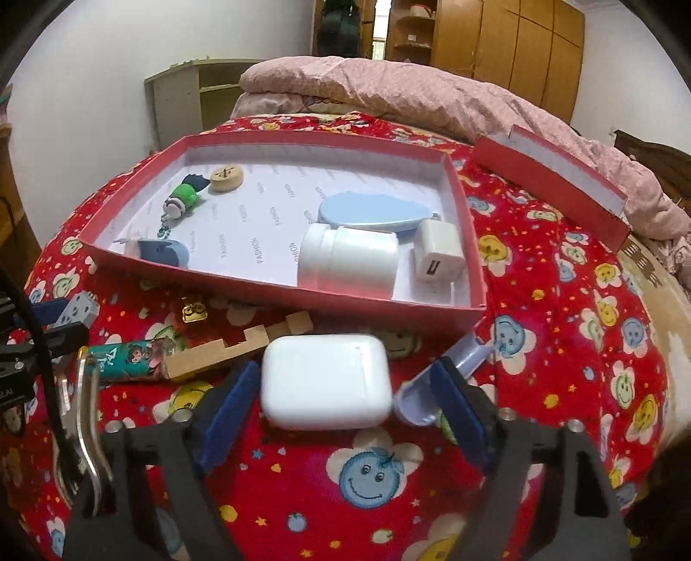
I wonder if the white earbud case @ (326, 382) is further away from the camera than the white charger cube @ (441, 255). Reply YES or NO.
NO
How far off is the pink quilt @ (389, 91) from whoever took this picture? [centimetres]
55.2 cm
Depth of the white bottle @ (348, 263) from the viewer? [centimetres]
11.3 cm
